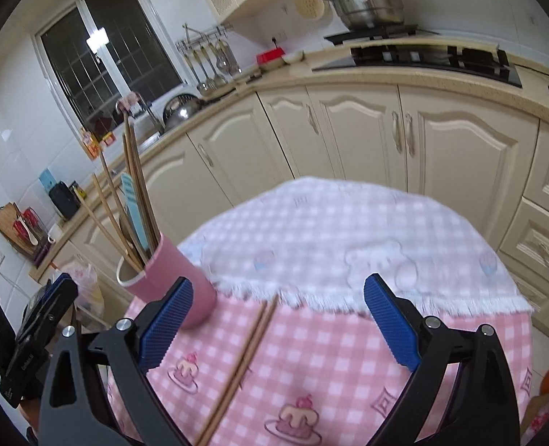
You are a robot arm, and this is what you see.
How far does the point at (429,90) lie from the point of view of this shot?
The depth is 383 millimetres.

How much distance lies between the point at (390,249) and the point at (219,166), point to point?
It's about 1066 millimetres.

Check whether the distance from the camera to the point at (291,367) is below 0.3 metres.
yes

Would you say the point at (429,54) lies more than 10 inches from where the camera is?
yes

